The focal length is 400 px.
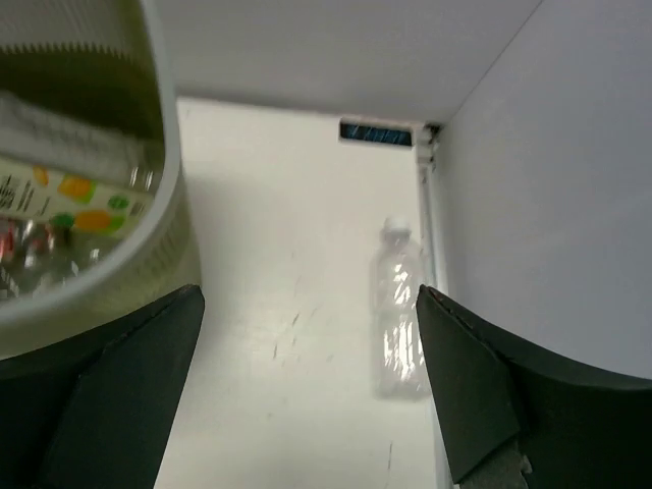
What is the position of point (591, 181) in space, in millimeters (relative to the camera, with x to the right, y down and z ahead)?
(226, -59, 337)

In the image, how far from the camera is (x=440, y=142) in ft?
1.978

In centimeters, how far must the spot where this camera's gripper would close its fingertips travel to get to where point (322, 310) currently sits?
33.8

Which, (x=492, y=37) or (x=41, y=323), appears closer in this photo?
(x=41, y=323)

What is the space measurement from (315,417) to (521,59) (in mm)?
454

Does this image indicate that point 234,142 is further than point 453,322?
Yes

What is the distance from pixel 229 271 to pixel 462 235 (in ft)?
1.002

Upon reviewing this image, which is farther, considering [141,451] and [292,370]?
[292,370]

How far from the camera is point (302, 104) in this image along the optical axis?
0.564 m

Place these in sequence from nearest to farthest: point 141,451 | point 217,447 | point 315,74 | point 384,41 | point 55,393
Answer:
point 55,393 → point 141,451 → point 217,447 → point 384,41 → point 315,74

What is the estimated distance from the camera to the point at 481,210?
0.492 meters

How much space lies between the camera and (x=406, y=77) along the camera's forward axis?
1.676 feet

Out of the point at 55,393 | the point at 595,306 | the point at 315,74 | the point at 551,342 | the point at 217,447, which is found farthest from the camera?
the point at 315,74

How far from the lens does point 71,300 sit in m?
0.162

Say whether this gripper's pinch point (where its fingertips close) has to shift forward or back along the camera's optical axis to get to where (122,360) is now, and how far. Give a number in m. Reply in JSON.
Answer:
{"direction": "back", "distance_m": 0.058}

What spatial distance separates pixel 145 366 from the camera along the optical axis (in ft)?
0.340

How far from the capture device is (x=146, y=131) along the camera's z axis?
1.214 ft

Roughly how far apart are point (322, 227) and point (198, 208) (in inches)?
6.21

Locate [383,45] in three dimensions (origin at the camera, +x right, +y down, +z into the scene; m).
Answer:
(0.067, -0.239, 0.462)

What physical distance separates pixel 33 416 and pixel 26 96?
1.215 feet

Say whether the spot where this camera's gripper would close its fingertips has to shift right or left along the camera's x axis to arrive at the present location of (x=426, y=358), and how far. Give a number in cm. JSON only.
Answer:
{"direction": "right", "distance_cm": 4.1}

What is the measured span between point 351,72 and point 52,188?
363 millimetres

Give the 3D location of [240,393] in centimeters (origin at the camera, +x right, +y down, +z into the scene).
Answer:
(-9.4, 15.8, 43.8)

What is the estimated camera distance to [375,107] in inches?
22.40

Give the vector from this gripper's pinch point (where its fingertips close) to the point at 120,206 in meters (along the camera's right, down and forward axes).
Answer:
(-0.175, -0.056, 0.199)

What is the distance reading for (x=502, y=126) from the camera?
0.459 metres

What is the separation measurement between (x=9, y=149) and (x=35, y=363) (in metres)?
0.293
